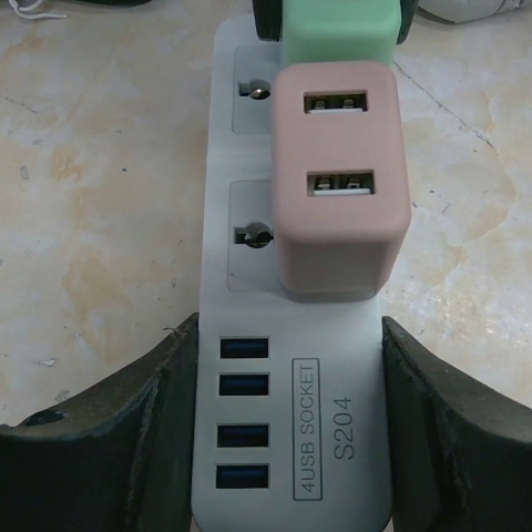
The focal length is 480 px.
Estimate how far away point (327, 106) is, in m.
0.096
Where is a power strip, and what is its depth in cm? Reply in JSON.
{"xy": [289, 437], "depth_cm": 11.7}
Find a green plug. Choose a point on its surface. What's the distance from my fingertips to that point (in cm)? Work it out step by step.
Where the fingertips would meet: at (292, 328), depth ~ 14.9 cm
Green plug: at (335, 30), depth ~ 10.0 cm
Forward = object depth - fingertip depth = 10.0 - 14.9 = -4.9 cm
Right of the fingertips ~ 0.9 cm
Down from the fingertips ~ -6.9 cm
Distance = sqrt(forward**2 + right**2 + down**2) = sqrt((-4.9)**2 + 0.9**2 + (-6.9)**2) = 8.5 cm
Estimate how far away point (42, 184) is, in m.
0.173
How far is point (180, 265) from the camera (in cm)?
16.4
